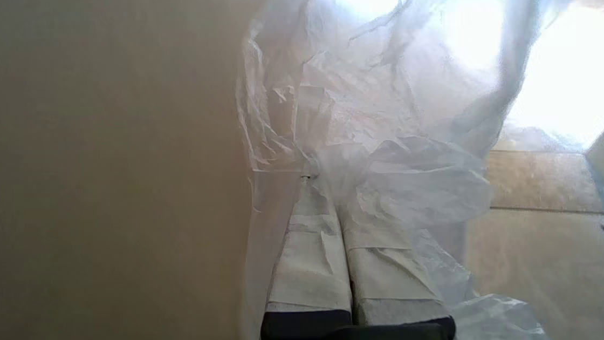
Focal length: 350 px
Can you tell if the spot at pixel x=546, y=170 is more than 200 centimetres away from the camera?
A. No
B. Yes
A
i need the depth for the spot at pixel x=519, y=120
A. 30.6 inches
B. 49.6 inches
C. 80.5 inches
B
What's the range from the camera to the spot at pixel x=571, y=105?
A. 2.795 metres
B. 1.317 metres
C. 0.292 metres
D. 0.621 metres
B
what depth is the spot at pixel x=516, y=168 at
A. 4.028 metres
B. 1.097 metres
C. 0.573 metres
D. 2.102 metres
B
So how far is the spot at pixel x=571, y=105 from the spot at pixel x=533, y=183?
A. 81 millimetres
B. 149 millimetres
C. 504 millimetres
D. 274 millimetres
C
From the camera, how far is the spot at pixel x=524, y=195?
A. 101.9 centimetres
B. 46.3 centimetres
A
